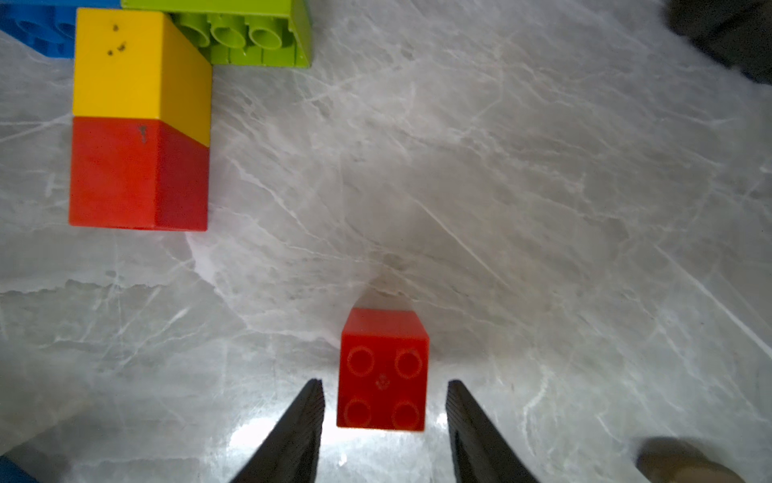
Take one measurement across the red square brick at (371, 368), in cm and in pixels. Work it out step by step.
Real span ≈ 3.1 cm
Edge pixels: (340, 367), (427, 372)
Span in the image = √((427 - 340)² + (372 - 367)²) = 87 px
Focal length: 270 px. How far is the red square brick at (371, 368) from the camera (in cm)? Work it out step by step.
Depth = focal length × real span / span in the image = 270 × 3.1 / 87 = 9.6 cm
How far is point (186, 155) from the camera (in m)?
0.117
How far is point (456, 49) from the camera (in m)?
0.138
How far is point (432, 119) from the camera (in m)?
0.137
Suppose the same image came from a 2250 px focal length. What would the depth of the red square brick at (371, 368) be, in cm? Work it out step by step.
Depth = focal length × real span / span in the image = 2250 × 3.1 / 87 = 80.2 cm
